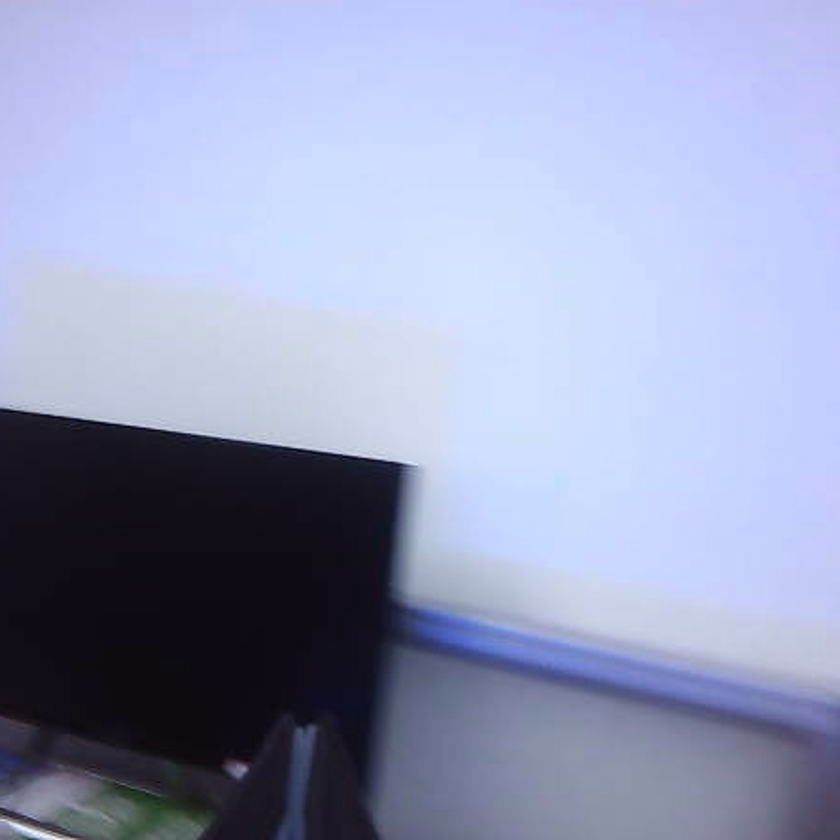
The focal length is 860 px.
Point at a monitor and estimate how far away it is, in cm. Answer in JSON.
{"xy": [156, 585], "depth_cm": 83.0}
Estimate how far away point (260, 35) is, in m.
0.884
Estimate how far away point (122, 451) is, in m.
0.845
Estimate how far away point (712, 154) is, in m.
0.772
